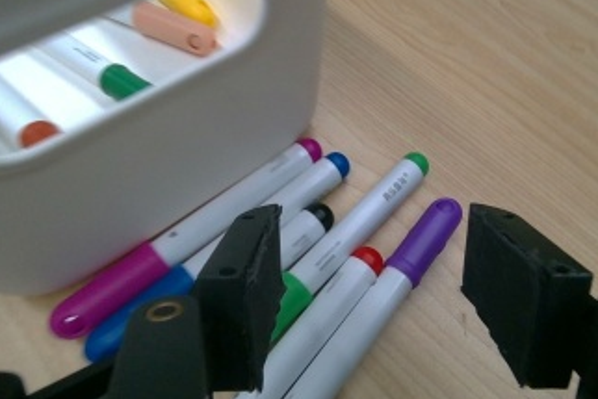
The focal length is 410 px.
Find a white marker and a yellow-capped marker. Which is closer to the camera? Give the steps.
White marker: at (327, 320), depth: about 16.0 cm
Yellow-capped marker: at (194, 6), depth: about 22.6 cm
Depths: 16.0 < 22.6
Answer: white marker
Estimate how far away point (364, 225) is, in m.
0.180
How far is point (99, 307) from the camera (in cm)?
15.5
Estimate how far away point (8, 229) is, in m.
0.114
